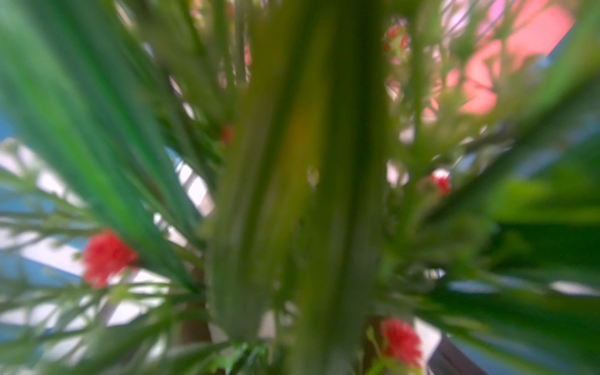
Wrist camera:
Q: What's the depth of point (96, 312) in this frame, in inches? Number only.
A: 4.1
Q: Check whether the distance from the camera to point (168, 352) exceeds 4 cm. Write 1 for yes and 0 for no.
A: 1
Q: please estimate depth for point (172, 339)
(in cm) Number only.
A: 7.7
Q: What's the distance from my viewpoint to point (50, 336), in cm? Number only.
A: 9.5
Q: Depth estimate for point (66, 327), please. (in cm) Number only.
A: 10.6
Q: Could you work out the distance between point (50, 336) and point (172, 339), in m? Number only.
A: 0.069
